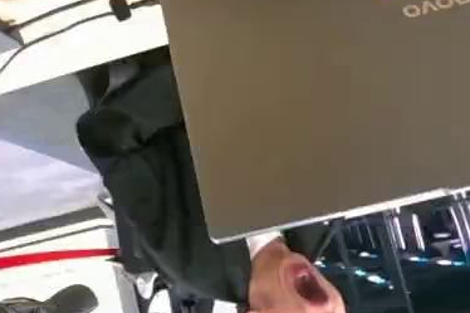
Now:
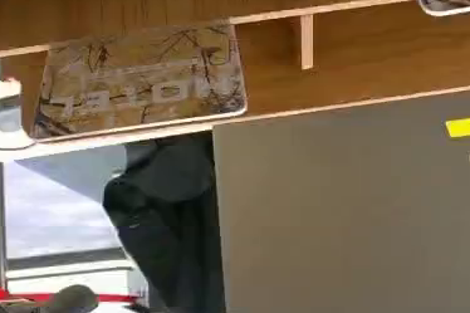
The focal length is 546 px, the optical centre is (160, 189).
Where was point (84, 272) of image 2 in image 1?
[64, 235]
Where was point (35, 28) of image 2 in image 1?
out of view
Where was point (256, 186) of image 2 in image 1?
[212, 65]
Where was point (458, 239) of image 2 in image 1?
[399, 84]
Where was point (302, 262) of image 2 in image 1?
[261, 124]
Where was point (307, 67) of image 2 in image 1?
out of view
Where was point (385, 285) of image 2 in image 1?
[337, 133]
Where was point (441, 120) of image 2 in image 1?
out of view
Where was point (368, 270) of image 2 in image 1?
[322, 123]
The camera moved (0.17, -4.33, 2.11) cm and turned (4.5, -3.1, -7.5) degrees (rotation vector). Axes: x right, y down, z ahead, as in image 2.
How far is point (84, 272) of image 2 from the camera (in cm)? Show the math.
Same point in image 1: (64, 235)
Lens distortion: small
Corrected for the turn = (64, 235) rotated by (-4.5, 3.1, 7.5) degrees = (85, 267)
Disparity in y = 267 - 272 = -5 px, too small to triangulate
Depth ~ 548.1 cm
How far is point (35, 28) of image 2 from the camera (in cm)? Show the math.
Same point in image 1: out of view, so can't triangulate
Depth ~ 15.5 cm
